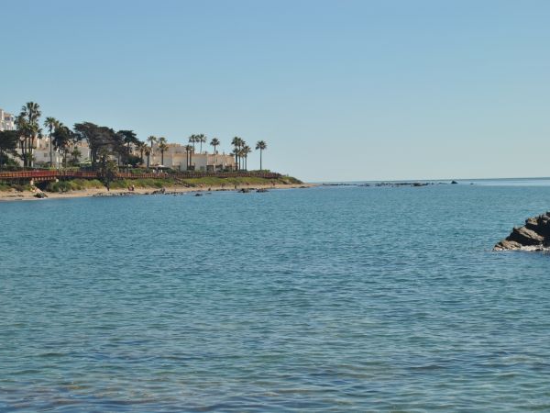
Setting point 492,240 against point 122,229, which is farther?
point 122,229

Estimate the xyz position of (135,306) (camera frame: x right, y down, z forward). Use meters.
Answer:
(-5.69, 4.08, 28.54)

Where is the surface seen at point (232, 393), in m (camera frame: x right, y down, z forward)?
(-1.03, 4.52, 17.01)

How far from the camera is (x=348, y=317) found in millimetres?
26354

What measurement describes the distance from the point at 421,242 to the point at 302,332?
39762 millimetres

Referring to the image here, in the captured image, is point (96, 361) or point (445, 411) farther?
point (96, 361)

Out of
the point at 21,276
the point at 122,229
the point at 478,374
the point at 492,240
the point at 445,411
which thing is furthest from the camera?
the point at 122,229

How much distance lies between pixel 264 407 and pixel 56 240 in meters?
50.9

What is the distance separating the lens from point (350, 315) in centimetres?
2670

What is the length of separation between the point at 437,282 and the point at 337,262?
10.8m

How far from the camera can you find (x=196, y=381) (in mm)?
18060

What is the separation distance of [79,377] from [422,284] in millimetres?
20942

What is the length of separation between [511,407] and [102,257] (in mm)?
37522

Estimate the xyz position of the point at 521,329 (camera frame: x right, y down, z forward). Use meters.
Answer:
(8.38, 4.20, 24.01)

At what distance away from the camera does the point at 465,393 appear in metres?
16.9

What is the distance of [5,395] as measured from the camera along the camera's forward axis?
55.5 ft

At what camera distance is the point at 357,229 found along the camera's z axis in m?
79.0

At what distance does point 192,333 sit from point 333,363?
599 centimetres

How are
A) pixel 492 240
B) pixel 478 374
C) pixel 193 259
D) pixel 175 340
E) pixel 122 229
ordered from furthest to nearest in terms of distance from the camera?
pixel 122 229 > pixel 492 240 > pixel 193 259 > pixel 175 340 > pixel 478 374

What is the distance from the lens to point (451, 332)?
23508mm

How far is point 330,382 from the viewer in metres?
17.9

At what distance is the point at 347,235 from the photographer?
231 ft

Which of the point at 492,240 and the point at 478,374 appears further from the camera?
the point at 492,240
